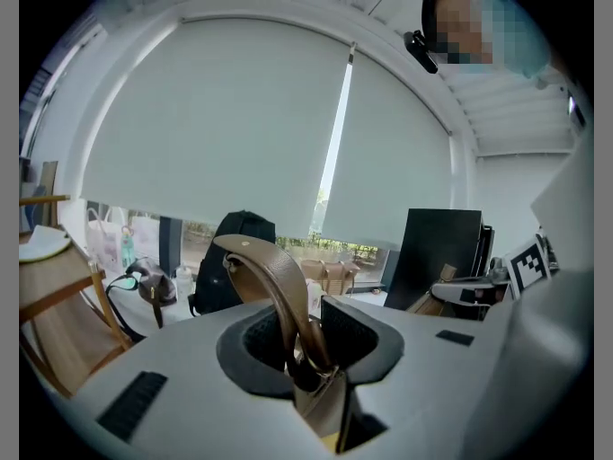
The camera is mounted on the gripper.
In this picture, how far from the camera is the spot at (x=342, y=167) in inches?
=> 28 in
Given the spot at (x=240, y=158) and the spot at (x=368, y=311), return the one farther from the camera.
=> The spot at (x=240, y=158)
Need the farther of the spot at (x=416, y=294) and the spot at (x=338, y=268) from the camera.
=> The spot at (x=338, y=268)
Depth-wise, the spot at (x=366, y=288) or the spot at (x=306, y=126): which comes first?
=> The spot at (x=306, y=126)
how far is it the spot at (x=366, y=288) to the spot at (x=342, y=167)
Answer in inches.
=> 37 in
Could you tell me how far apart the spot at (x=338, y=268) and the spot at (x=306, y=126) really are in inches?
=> 32 in
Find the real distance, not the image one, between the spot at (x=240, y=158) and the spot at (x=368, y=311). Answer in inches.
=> 29 in
